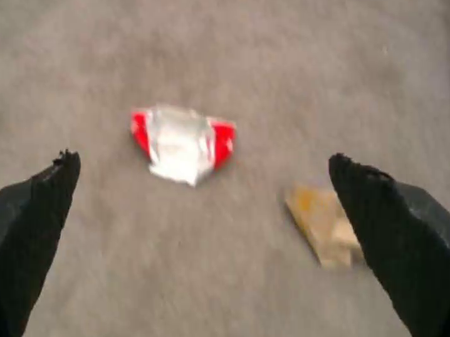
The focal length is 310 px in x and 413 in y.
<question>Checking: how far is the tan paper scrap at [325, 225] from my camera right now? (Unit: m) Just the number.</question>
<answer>0.375</answer>
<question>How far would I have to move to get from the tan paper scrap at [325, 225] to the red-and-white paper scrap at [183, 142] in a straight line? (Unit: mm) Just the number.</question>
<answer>199</answer>
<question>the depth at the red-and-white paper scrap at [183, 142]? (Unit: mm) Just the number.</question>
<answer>427</answer>
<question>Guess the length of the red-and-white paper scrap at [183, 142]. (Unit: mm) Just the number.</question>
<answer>143</answer>
